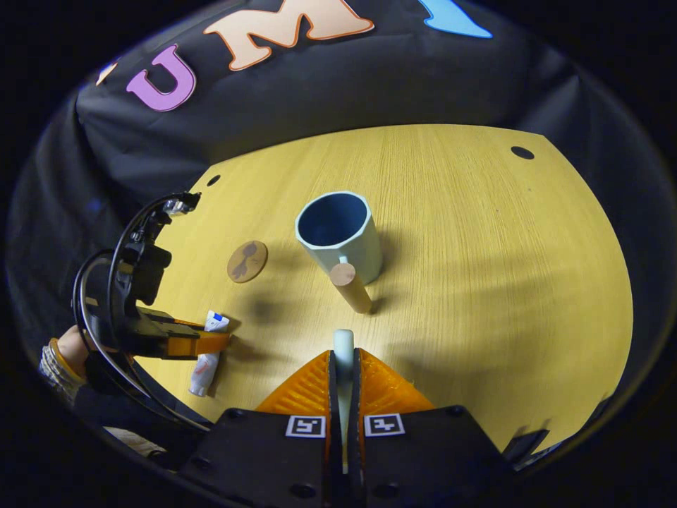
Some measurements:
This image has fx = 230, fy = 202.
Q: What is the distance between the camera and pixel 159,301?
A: It's 0.391 meters away.
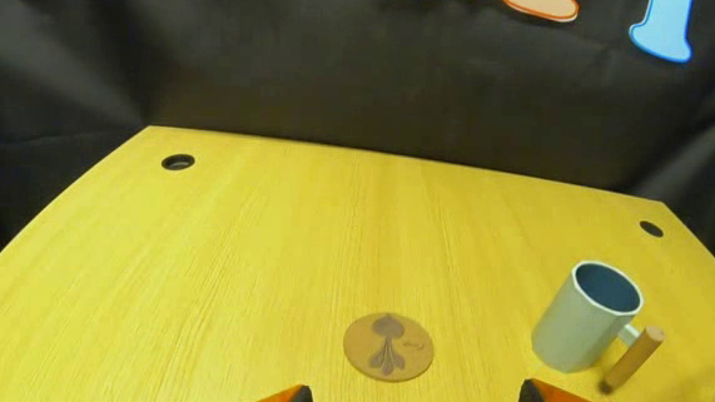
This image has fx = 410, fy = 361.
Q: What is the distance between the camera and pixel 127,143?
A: It's 0.624 meters away.
